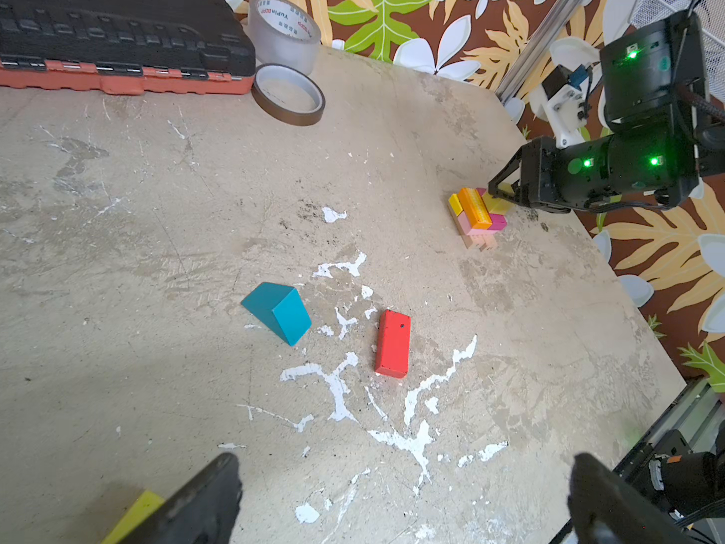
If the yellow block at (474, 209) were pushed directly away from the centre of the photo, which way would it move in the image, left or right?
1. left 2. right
2
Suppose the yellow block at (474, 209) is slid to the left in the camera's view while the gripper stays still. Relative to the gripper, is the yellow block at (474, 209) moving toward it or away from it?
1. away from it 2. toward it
2
